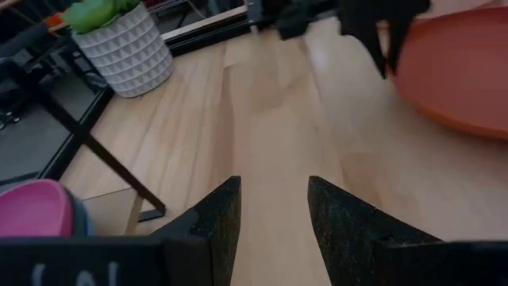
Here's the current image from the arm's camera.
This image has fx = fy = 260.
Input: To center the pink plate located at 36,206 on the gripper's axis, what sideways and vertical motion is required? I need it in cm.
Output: The alignment correction needed for the pink plate located at 36,206 in the gripper's frame is 16.8 cm to the left and 4.8 cm down.
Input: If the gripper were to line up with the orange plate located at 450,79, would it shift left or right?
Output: Easy: right.
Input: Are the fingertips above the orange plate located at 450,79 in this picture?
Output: No.
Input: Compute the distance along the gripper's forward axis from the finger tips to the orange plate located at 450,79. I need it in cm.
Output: Looks like 17.5 cm.
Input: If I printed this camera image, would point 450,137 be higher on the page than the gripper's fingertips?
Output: Yes.
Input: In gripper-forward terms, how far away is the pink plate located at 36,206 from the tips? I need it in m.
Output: 0.059 m more.
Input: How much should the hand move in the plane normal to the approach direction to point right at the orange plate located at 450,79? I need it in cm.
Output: You'd move 19.1 cm to the right and 2.9 cm up.
